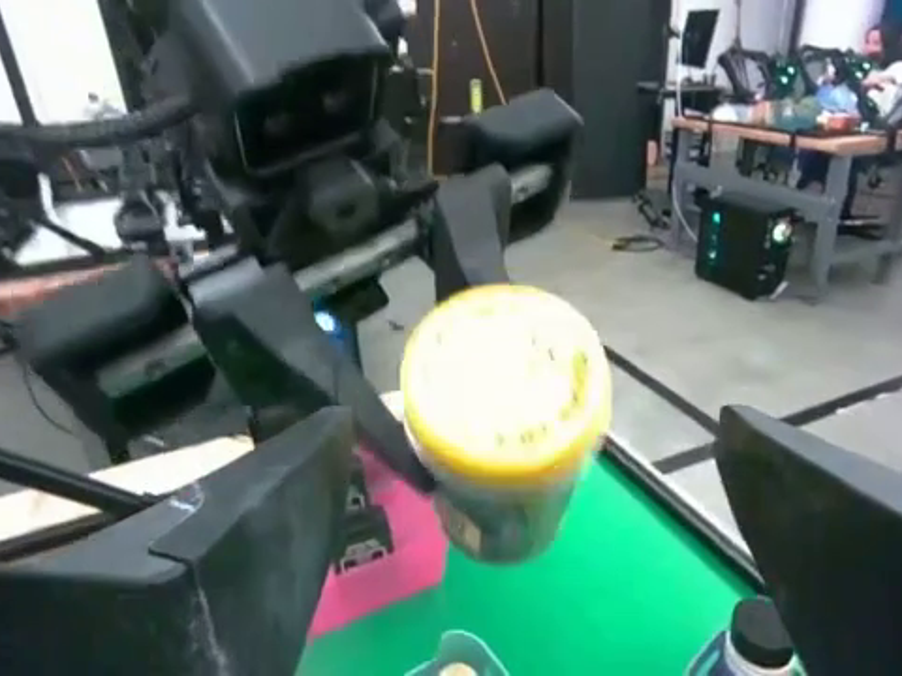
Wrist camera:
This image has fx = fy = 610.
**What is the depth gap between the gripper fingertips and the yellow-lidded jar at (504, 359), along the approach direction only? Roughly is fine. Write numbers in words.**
thirty-seven millimetres

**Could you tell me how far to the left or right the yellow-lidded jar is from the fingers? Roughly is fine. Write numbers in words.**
eight millimetres left

